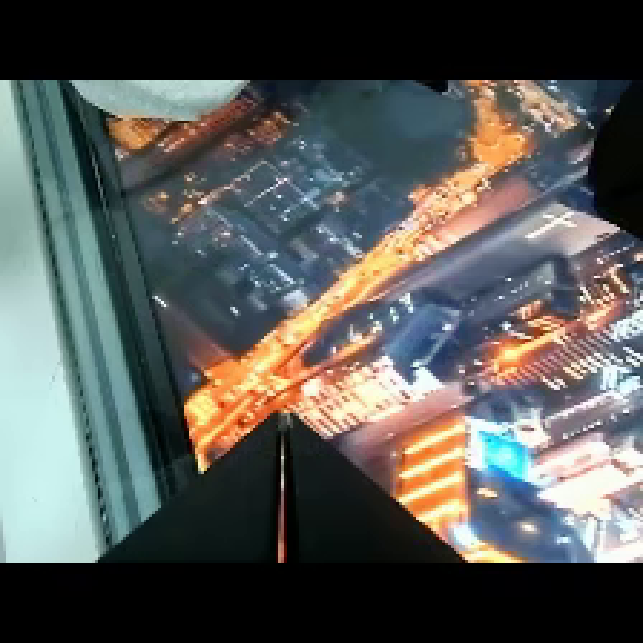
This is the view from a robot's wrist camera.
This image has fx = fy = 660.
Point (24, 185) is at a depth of 583 mm.
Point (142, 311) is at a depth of 502 mm.
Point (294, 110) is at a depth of 538 mm.
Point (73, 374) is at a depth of 496 mm.
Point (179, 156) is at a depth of 552 mm.
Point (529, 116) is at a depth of 476 mm.
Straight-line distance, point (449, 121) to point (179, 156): 219 mm.
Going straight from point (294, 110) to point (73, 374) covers 276 mm.
